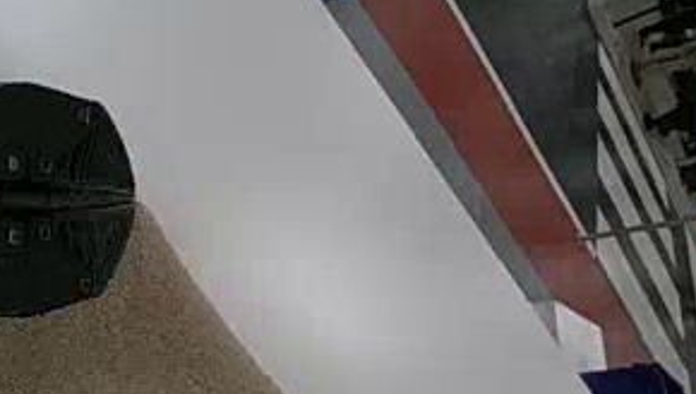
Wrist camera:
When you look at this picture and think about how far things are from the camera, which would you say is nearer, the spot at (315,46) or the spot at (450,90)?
the spot at (315,46)
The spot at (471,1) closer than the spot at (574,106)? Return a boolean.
true
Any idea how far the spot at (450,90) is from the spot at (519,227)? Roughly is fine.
0.8 m
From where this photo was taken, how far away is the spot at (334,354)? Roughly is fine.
0.4 m
